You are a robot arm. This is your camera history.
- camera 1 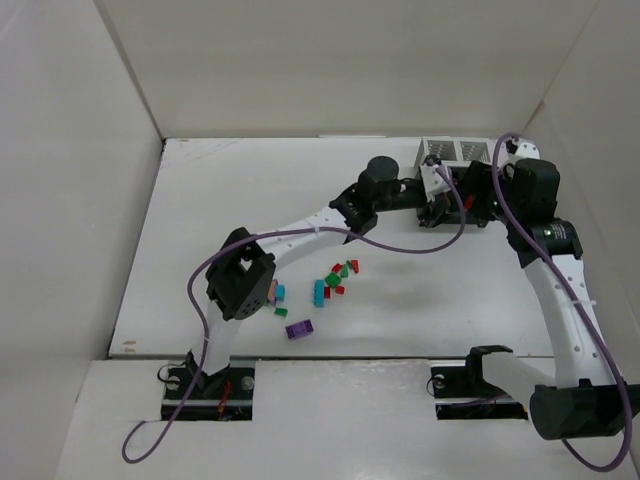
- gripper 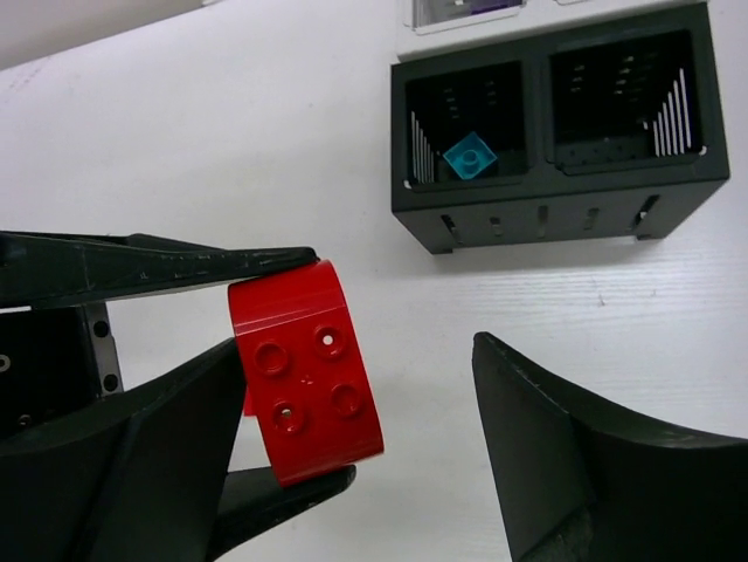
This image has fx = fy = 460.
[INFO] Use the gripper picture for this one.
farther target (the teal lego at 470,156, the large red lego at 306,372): The teal lego
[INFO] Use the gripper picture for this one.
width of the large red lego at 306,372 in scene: 32mm
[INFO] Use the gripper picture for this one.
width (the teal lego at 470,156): 32mm
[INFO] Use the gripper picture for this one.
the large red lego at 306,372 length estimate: 58mm
